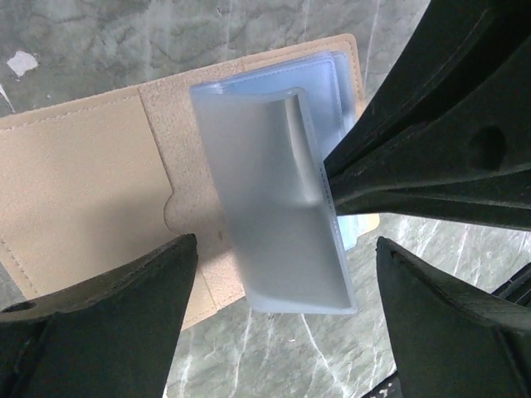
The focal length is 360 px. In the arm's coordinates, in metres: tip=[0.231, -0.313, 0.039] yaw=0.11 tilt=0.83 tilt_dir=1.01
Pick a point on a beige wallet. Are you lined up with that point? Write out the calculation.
Beige wallet: at (81, 186)
Spot straight below the gripper: (284, 243)
Offset right in the picture: about -0.068 m
Offset up in the picture: about 0.027 m
Picture right, in the arm's axes = (cos(yaw), sin(yaw)) = (cos(0.11), sin(0.11)) = (0.994, 0.110)
Picture up, in the arm's axes = (-sin(yaw), cos(yaw)) = (-0.110, 0.994)
Move = offset right * picture right + offset up * picture up = -0.068 * (0.994, 0.110) + 0.027 * (-0.110, 0.994) = (-0.071, 0.019) m
Goal = tip + move = (0.231, -0.313) + (-0.071, 0.019) = (0.160, -0.294) m
Distance to move = sqrt((-0.071)^2 + 0.019^2) = 0.073 m
Lined up (within 0.02 m)? 0.073 >= 0.02, so no
